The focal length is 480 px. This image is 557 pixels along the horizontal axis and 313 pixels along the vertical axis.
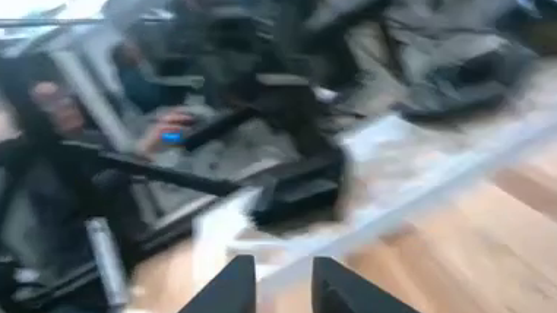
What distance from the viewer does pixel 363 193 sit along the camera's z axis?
0.284 meters

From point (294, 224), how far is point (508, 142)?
0.128m

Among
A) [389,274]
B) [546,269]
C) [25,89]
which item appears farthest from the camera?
[25,89]

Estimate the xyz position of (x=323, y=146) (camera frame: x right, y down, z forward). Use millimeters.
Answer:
(28, -6, 307)

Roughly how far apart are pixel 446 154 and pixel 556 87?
0.076 metres

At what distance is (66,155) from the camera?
0.720m

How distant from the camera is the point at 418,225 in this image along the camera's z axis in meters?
0.471

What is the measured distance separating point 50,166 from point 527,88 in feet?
2.187

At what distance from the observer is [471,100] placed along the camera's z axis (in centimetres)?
29.2

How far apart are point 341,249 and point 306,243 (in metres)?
0.020

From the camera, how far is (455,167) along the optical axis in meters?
0.269

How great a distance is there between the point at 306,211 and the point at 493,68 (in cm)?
13.8

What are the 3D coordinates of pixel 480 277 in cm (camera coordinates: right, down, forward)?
(16.0, 9.6, 38.1)

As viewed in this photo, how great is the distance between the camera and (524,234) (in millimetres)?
403

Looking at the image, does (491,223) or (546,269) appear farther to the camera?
(491,223)

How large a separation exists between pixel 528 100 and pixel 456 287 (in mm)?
166

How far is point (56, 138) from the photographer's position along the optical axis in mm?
712

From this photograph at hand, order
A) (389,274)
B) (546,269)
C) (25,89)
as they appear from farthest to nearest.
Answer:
(25,89)
(389,274)
(546,269)

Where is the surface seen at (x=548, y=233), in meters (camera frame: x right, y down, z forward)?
(0.218, 0.063, 0.393)

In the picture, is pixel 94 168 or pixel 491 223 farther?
pixel 94 168

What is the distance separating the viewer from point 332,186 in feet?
0.932

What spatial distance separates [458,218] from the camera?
0.459 metres
